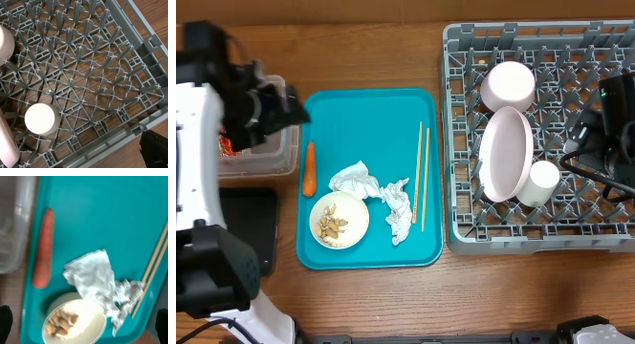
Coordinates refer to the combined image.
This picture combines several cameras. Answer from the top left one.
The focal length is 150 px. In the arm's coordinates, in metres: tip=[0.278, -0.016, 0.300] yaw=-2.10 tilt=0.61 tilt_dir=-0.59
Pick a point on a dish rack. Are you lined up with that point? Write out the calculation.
Dish rack: at (164, 93)
Where the gripper would land if it went straight down: (65, 117)
Offset right in the image ≈ 0.257 m
Offset up in the image ≈ 0.063 m
Image right, in the arm's axes = (cos(yaw), sin(yaw)) = (cos(-2.10), sin(-2.10)) = (-0.505, -0.863)
Image up, in the arm's axes = (-sin(yaw), cos(yaw)) = (0.863, -0.505)
Move = offset right × image right + offset up × image up = 0.257 × (-0.505, -0.863) + 0.063 × (0.863, -0.505) = (-0.075, -0.254) m
Target = tip + move = (0.278, -0.016) + (-0.075, -0.254) = (0.203, -0.270) m
Length of the move = √((-0.075)² + (-0.254)²) = 0.265 m
Lined up (within 0.02 m)? 0.265 ≥ 0.02, so no
